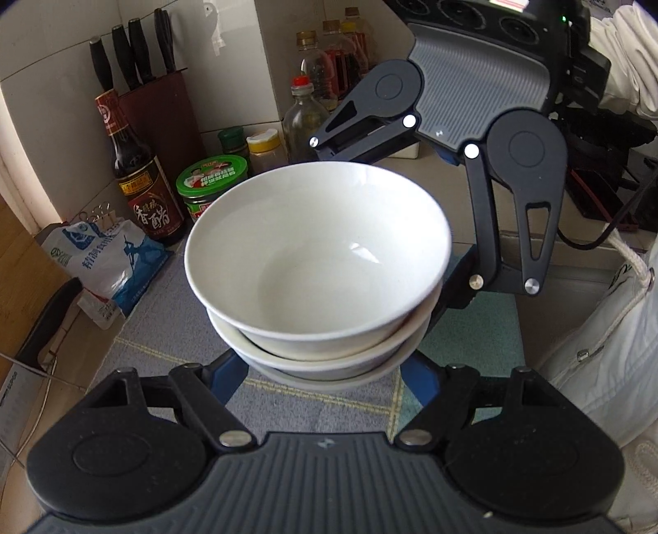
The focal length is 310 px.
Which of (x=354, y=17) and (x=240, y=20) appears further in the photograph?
(x=354, y=17)

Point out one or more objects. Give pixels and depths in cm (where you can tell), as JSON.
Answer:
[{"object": "green-lidded jar", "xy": [212, 181], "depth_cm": 36.4}, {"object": "knife block", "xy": [144, 103], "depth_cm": 31.7}, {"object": "vinegar bottle", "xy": [144, 181], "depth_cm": 33.5}, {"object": "patterned cloth", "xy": [173, 329], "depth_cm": 30.1}, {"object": "white sleeve", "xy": [609, 349]}]

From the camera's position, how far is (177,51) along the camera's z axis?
0.343m

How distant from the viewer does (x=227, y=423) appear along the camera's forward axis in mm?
65

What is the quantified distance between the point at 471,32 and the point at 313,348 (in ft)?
0.492

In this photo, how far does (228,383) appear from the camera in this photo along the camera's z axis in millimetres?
117

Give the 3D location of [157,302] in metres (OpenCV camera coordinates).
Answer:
(-0.204, 0.033, 0.332)

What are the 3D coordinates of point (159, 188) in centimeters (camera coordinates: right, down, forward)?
(-22.3, -11.8, 35.8)

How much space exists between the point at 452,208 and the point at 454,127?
0.908 ft

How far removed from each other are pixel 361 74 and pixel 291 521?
2.334 ft

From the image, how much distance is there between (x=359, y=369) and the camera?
10.1 cm

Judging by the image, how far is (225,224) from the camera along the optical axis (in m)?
0.140

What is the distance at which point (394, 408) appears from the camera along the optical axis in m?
0.218

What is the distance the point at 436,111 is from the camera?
13.4 centimetres

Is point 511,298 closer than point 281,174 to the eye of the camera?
No

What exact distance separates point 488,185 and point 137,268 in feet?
1.232

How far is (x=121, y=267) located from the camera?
1.047 ft

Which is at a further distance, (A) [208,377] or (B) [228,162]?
(B) [228,162]
